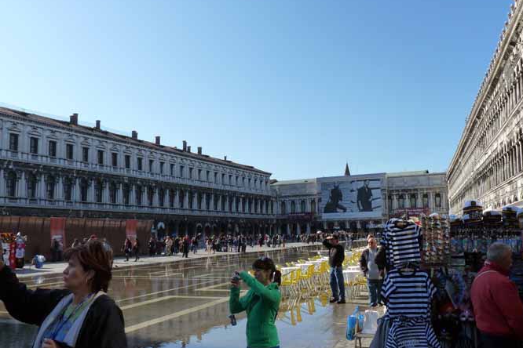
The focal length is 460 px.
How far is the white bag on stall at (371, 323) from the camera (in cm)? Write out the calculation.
Opposite edges: (372, 309), (369, 334)
Physical span ≈ 34.5 cm
Span in the image = √((372 − 369)² + (334 − 309)²) = 25 px
Depth = focal length × physical span / span in the image = 460 × 34.5 / 25 = 634.8 cm
